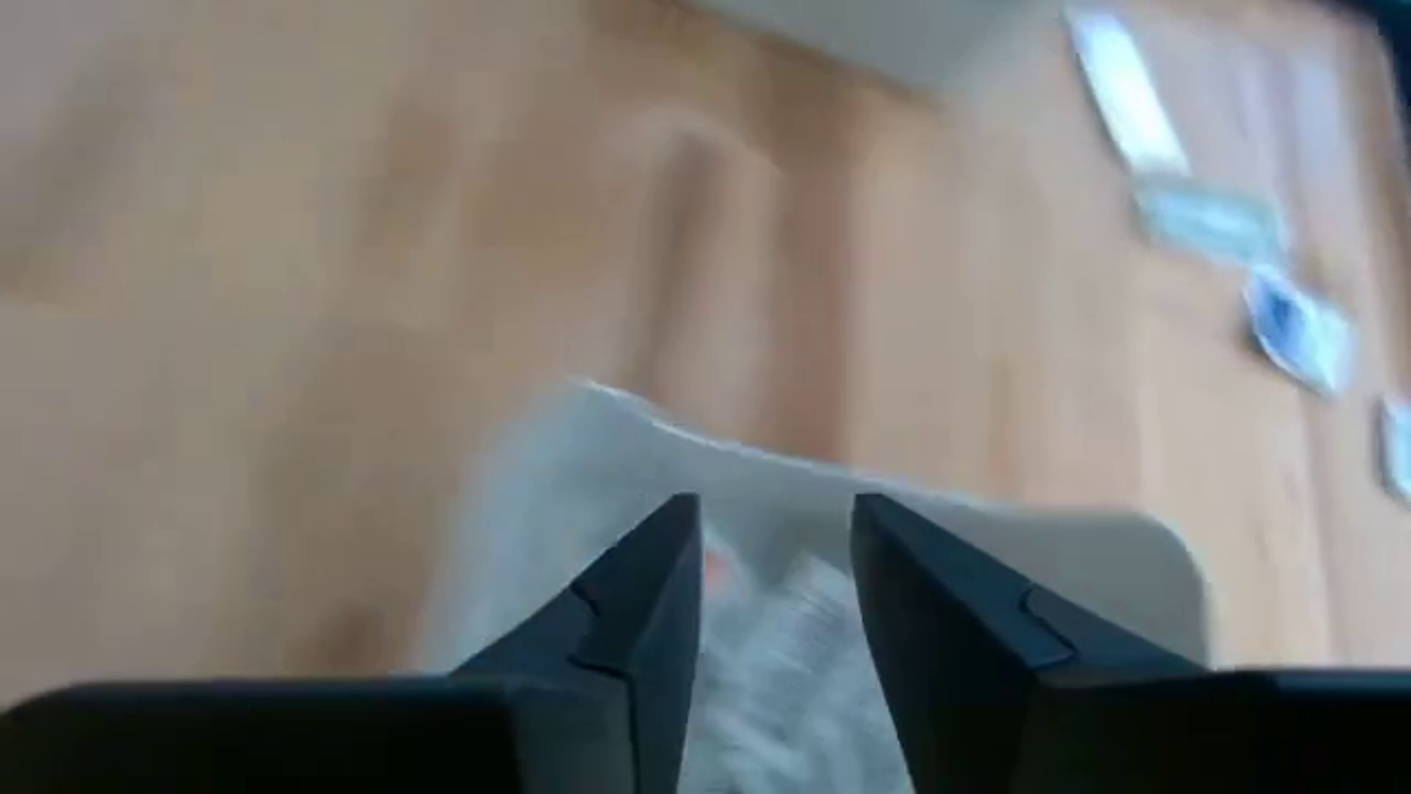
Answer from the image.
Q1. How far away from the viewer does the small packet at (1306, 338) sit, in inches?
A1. In this image, the depth of the small packet at (1306, 338) is roughly 13.5 inches.

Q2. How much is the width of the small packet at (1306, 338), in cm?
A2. The span of the small packet at (1306, 338) from edge to edge is 6.2 centimetres.

